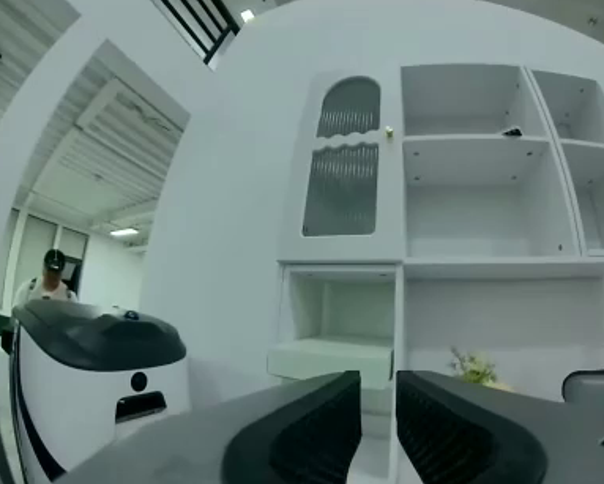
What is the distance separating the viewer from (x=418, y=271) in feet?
1.705

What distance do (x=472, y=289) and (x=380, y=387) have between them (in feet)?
1.364

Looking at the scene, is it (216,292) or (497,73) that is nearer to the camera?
(497,73)

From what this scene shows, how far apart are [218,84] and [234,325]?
5.389 feet

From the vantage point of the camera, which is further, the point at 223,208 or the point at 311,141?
the point at 223,208

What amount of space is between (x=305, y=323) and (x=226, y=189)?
76.9 centimetres

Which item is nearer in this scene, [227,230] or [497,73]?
[497,73]

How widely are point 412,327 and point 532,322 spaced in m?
0.363

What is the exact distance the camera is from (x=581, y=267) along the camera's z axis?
0.301 meters

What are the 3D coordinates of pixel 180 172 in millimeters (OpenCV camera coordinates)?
(-731, -406, 1407)

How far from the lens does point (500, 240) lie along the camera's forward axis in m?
0.548

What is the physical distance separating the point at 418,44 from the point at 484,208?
961 mm

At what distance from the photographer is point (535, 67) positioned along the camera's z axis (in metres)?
0.411

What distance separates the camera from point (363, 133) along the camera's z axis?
1.892 ft

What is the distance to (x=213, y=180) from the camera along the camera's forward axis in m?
1.202

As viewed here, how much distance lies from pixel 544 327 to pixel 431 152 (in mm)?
609

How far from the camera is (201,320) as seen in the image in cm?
98.7

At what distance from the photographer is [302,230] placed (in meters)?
0.569

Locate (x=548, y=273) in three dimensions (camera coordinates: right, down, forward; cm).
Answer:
(60.9, 7.5, 39.1)

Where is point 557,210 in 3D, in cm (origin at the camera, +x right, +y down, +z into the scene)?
(57.1, -8.6, 34.3)

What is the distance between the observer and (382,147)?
537mm
